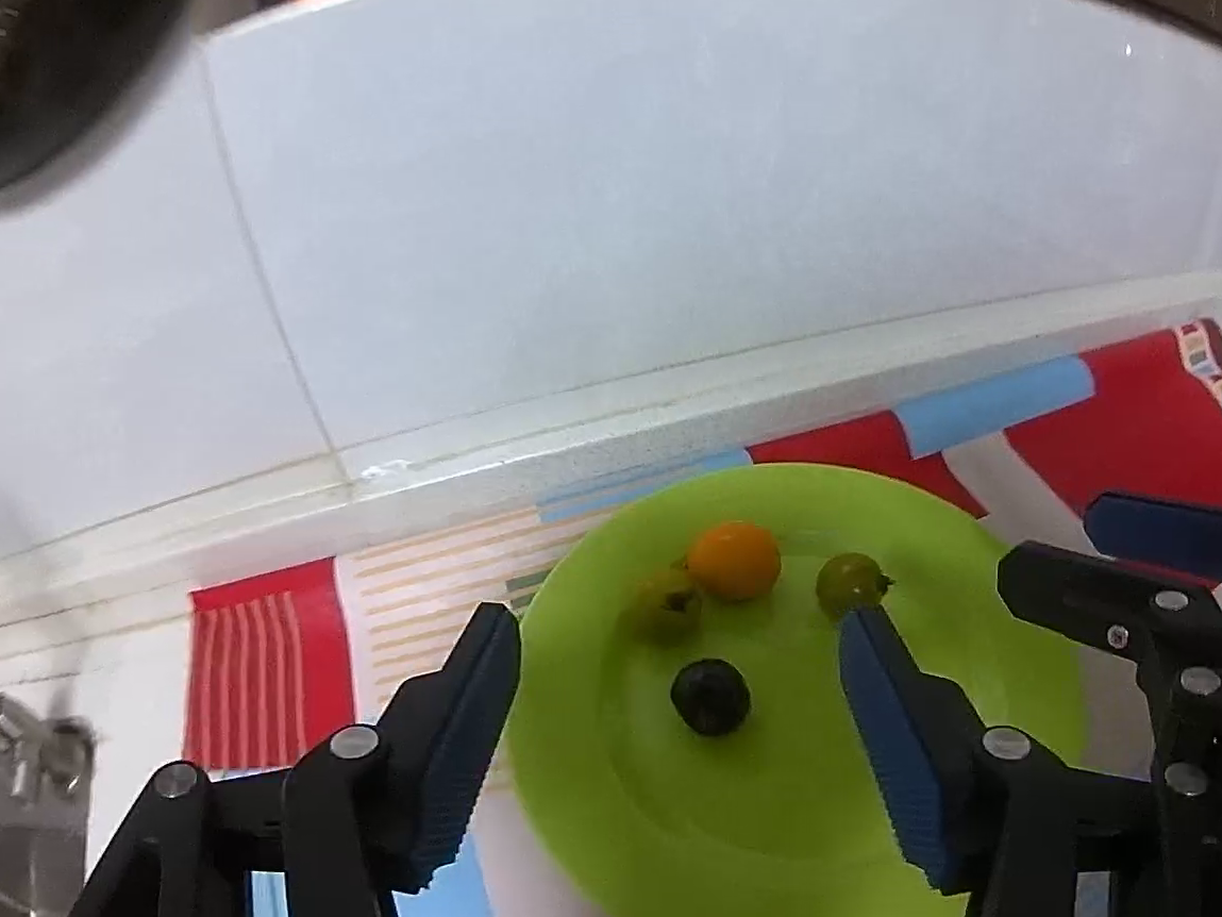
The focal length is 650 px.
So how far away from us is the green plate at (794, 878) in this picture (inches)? 7.0 inches
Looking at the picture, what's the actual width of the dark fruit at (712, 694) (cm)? 2.6 centimetres
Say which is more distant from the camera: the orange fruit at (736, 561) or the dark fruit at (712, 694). the orange fruit
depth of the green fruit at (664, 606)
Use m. 0.243 metres
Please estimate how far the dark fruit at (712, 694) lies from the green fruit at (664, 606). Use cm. 4.2 centimetres
